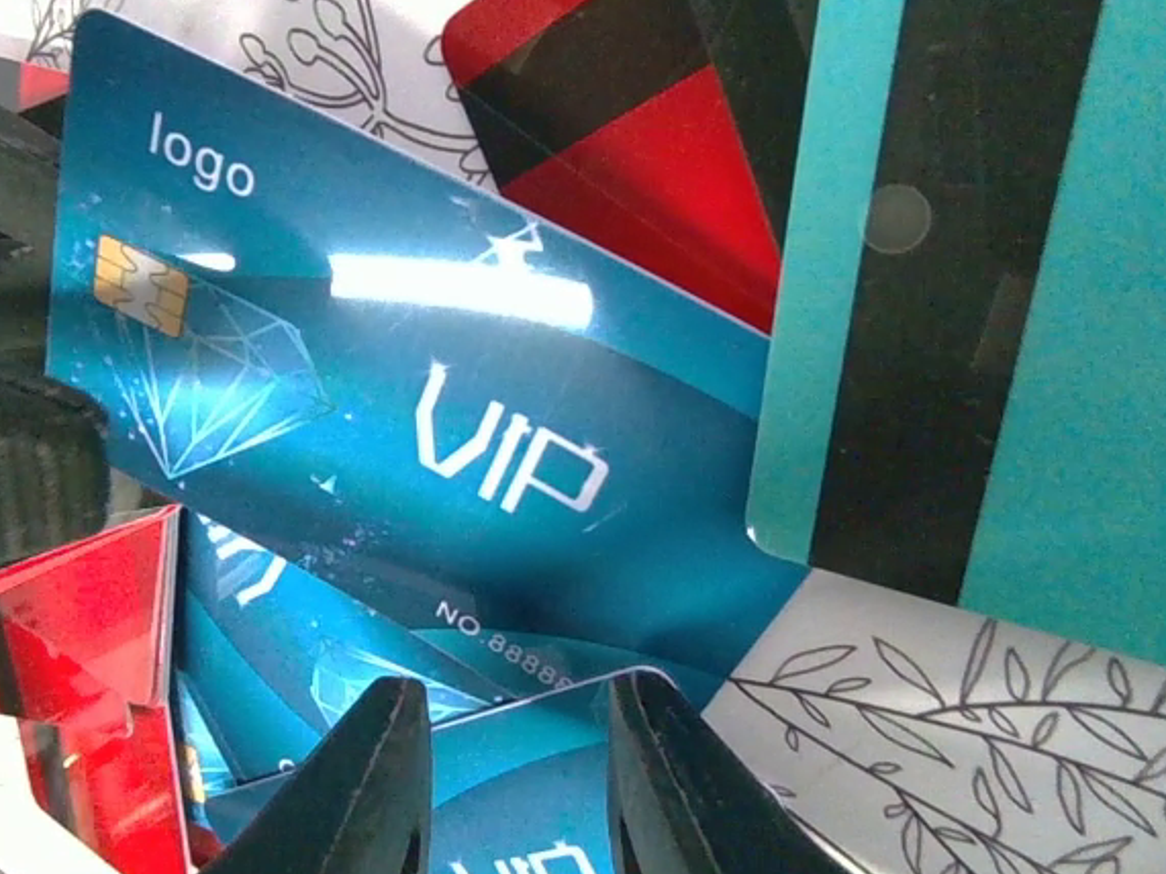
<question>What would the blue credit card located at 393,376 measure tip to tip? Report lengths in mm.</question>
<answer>Roughly 85 millimeters at its longest.</answer>
